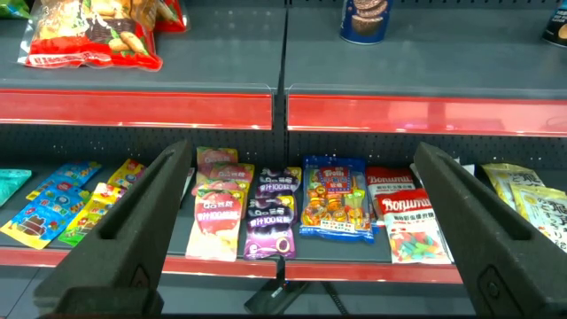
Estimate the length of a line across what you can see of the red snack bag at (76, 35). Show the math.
Physical size ~ 15.6 cm
Endpoints: (31, 35), (152, 35)
Size in the image = 152 - 31 = 121 px
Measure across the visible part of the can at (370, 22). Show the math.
Physical size ~ 6.1 cm
Endpoints: (342, 22), (387, 22)
Size in the image = 387 - 342 = 45 px
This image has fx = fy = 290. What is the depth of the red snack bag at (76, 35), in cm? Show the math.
Depth = focal length * physical size / size in the image = 290 * 15.6 / 121 = 37.4 cm
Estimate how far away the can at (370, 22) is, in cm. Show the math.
Depth = focal length * physical size / size in the image = 290 * 6.1 / 45 = 39.3 cm
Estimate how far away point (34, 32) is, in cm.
38.0
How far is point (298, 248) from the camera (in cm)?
62.2
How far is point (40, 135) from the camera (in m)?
0.765
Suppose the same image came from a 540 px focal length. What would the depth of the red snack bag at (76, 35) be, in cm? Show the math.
Depth = focal length * physical size / size in the image = 540 * 15.6 / 121 = 69.6 cm
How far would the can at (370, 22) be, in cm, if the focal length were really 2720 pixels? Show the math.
Depth = focal length * physical size / size in the image = 2720 * 6.1 / 45 = 368.7 cm
